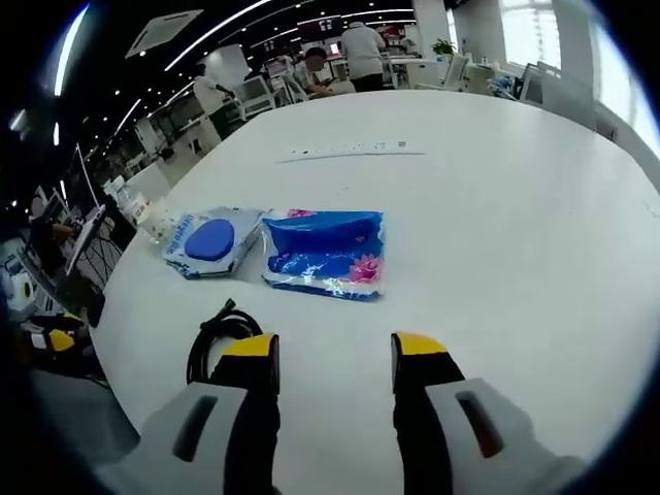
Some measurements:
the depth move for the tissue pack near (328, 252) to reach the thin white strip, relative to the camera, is farther
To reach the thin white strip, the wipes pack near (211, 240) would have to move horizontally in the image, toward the right.
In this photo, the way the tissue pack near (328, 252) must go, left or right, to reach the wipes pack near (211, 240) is left.
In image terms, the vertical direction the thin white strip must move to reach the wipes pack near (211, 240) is down.
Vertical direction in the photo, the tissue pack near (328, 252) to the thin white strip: up.
